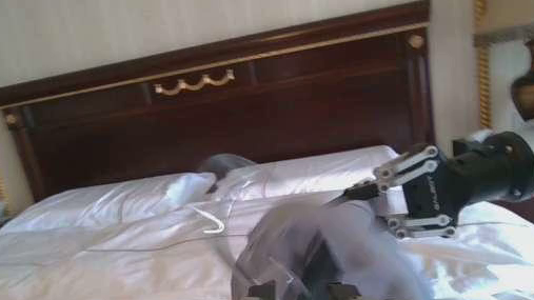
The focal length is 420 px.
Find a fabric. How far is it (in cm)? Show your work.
Pixel: (99, 206)
Edges: (12, 220), (207, 190)
Apparent size = sqrt((207 - 12)^2 + (220 - 190)^2) = 197 px
Physical size ≈ 79.4 cm
Depth = focal length * physical size / apparent size = 420 * 79.4 / 197 = 169.3 cm
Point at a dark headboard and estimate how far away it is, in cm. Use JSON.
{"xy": [337, 83], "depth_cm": 169.2}
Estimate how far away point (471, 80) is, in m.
1.656
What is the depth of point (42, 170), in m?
2.040
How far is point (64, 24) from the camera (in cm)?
185.0
